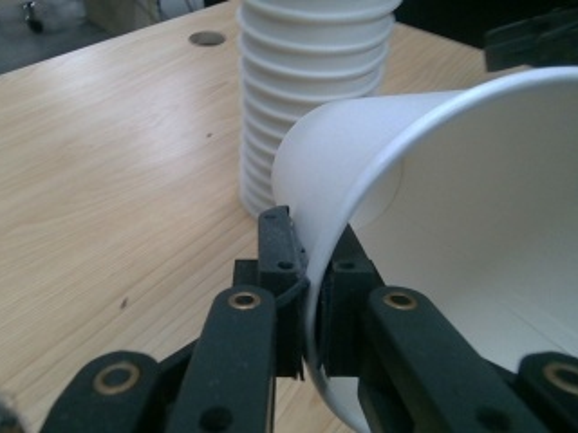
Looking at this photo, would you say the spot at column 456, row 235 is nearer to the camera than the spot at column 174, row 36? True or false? True.
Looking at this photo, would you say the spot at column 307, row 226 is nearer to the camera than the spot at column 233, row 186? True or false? True.
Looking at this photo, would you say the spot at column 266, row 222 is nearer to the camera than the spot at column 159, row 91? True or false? True.
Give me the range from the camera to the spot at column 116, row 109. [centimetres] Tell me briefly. 38.9 cm.
